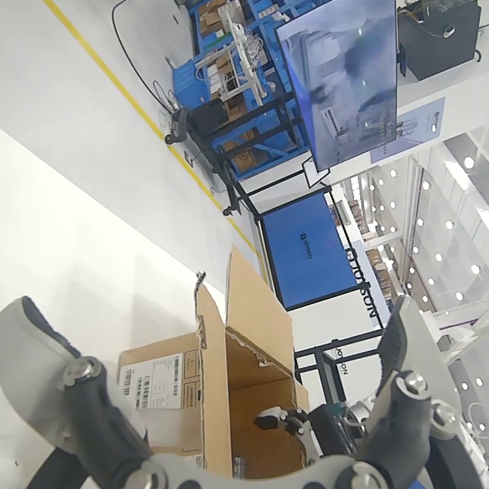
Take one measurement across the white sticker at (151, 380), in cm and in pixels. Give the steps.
Actual size ≈ 5.5 cm
Endpoints: (151, 361), (152, 408)
Size in pixels = √((152 − 151)² + (408 − 361)²) = 47 px
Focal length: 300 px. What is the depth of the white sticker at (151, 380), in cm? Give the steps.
Depth = focal length × actual size / size in pixels = 300 × 5.5 / 47 = 35.1 cm
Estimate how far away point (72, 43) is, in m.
1.566
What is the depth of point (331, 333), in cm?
327.5
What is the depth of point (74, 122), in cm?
141.1
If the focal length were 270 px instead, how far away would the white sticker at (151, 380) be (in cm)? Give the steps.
Depth = focal length × actual size / size in pixels = 270 × 5.5 / 47 = 31.6 cm
